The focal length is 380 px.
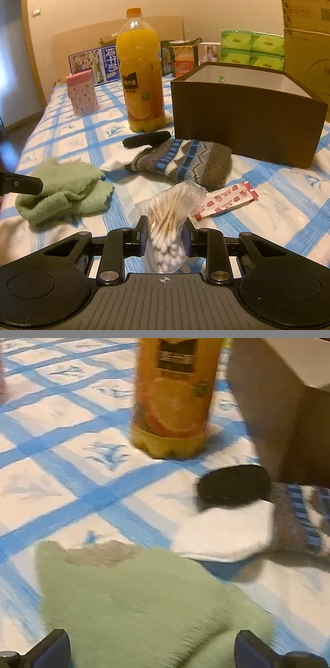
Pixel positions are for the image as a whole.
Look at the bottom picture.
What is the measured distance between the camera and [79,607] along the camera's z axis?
187 millimetres

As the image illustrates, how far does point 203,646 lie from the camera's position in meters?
0.183

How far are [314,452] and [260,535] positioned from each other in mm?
116

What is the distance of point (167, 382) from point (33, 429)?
0.554 feet

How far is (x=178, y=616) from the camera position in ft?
0.614

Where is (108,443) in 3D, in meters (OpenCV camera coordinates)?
(-0.061, -0.065, 0.402)

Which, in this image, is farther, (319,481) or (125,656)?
(319,481)

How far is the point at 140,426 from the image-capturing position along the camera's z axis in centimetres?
38.8

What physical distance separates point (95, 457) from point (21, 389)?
0.218 metres

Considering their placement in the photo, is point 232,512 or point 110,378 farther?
point 110,378

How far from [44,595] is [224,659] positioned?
0.106m

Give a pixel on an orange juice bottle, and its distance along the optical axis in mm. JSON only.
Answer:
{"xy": [181, 343], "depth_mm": 321}

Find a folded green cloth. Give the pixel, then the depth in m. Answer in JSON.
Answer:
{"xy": [148, 623], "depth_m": 0.180}

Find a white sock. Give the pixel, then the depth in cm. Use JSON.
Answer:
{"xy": [224, 534], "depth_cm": 27.7}

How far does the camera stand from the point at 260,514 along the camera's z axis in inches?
11.28

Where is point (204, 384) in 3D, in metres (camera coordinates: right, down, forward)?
(0.039, -0.117, 0.354)

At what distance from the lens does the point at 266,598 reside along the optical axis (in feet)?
0.857

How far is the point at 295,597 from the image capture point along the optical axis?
26.5 cm

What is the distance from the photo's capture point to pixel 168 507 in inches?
12.94

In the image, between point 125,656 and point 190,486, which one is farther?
point 190,486

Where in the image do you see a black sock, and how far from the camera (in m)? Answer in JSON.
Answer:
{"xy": [231, 483], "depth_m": 0.325}
